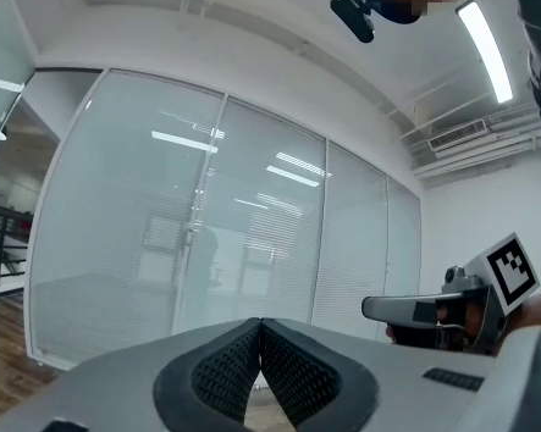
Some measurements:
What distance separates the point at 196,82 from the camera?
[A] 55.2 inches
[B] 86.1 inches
A
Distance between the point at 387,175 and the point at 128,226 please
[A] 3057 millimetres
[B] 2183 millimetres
A
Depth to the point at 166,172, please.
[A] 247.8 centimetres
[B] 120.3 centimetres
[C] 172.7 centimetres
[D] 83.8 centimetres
B
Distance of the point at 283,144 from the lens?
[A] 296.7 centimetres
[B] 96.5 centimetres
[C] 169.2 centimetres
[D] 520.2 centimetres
C
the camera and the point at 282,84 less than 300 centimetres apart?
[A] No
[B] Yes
B
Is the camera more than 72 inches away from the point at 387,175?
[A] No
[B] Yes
B
